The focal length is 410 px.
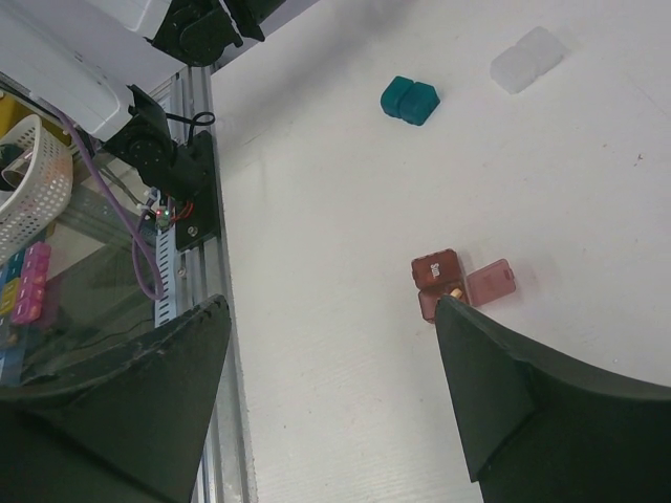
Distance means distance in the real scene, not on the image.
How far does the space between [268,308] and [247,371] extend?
68 millimetres

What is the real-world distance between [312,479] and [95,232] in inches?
21.85

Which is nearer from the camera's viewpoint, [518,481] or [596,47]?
[518,481]

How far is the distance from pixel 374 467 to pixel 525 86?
382 mm

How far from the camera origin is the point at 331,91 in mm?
535

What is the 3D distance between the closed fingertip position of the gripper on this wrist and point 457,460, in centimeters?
22.6

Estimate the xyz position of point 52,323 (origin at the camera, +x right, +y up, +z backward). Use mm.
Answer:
(-445, -108, -633)

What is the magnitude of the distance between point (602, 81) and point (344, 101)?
27.9 centimetres

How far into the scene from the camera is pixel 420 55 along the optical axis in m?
0.49

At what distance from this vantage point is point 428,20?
0.51 metres

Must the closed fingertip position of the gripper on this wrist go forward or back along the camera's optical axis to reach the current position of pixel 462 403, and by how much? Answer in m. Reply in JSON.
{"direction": "back", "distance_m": 0.029}

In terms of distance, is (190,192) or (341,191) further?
(190,192)

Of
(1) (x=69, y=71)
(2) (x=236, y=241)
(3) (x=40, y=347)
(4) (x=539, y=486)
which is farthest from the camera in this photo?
(3) (x=40, y=347)

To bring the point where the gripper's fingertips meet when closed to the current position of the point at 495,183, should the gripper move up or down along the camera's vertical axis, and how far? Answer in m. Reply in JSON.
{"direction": "up", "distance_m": 0.083}

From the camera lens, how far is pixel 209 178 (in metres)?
0.57

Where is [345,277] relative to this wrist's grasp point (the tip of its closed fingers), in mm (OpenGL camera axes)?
(10, -5, -263)

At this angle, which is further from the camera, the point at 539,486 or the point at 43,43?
the point at 43,43

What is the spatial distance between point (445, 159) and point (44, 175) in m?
0.69

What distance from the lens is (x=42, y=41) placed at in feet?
1.26

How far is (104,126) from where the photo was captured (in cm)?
44.2

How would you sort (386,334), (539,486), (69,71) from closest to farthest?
1. (539,486)
2. (386,334)
3. (69,71)

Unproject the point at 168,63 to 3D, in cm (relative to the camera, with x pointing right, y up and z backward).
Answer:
(-31.2, 35.3, -74.8)

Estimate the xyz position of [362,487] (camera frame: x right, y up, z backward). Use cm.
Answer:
(2.0, -18.8, -32.7)

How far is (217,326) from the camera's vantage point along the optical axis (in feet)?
0.44

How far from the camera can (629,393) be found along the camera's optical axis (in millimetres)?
61

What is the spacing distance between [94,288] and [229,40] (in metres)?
0.42

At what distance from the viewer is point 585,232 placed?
0.33 m
